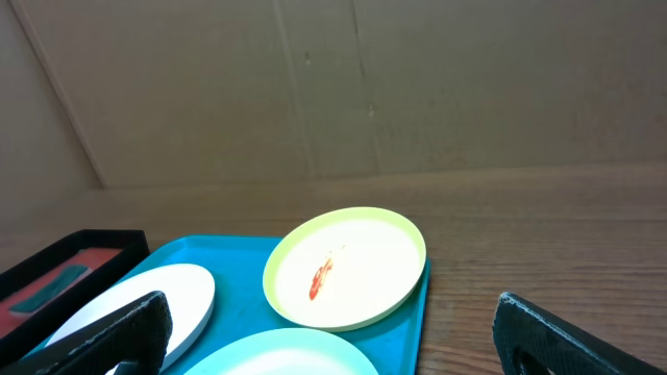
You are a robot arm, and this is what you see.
[request] What horizontal direction, left or right, takes the white plate at (190, 296) to the yellow-green plate at (349, 265) in this picture?
[reply] right
[request] Which direction should the gripper move sideways to line up with the mint plate at (281, 357)?
[reply] left
[request] moving the gripper 8.2 centimetres forward: do the fingertips end up past the mint plate at (281, 357)? True or false?
[reply] false
[request] in the photo, does the mint plate at (281, 357) have to go down or up to get to the yellow-green plate at (349, 265)?
[reply] up
[request] Relative to the photo, should the white plate at (190, 296) be pushed down or up so it arrives at the mint plate at (281, 357)?
[reply] down
